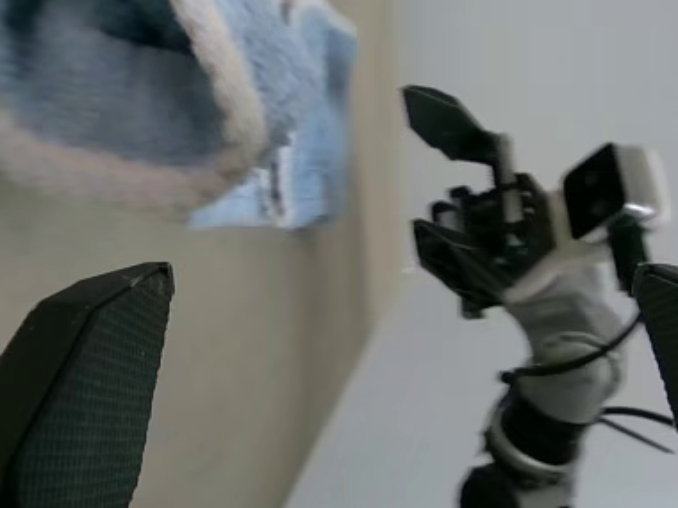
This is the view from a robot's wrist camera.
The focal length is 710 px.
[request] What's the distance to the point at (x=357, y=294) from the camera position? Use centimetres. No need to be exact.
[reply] 55 cm
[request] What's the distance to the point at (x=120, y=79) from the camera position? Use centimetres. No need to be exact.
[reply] 14 cm
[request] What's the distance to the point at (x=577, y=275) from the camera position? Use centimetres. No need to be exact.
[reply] 37 cm
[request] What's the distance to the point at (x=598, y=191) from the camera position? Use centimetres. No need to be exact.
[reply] 33 cm
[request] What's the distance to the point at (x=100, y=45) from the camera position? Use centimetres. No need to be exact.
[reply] 14 cm
